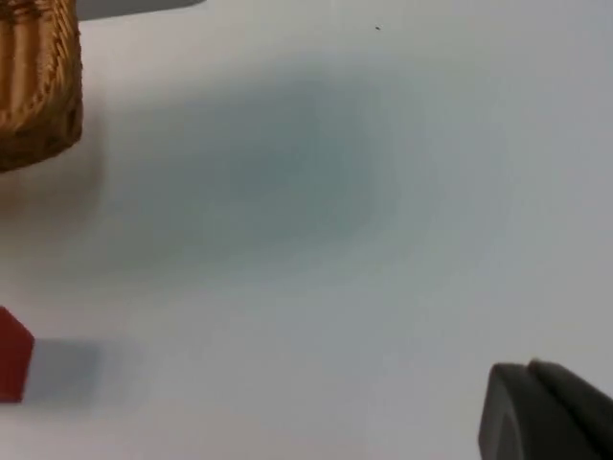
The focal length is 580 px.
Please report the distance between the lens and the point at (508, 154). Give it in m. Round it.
Looks like 0.45 meters.
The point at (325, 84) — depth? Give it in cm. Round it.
51 centimeters.
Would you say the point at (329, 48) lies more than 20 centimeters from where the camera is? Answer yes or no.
yes
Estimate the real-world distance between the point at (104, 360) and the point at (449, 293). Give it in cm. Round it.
Looks like 23 centimeters.
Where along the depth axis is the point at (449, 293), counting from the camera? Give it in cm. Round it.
It's roughly 39 centimeters from the lens.
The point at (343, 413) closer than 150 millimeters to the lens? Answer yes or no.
no
